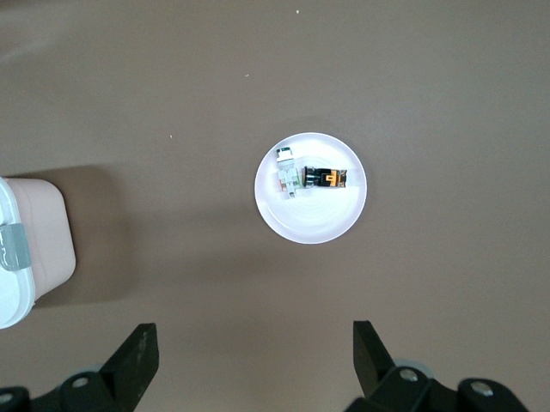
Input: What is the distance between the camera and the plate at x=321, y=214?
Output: 0.568 m.
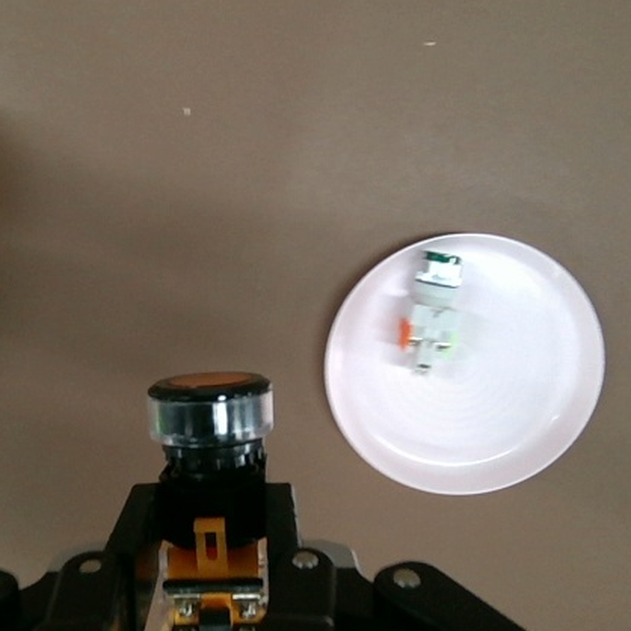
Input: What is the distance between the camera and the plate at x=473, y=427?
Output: 0.419 m.
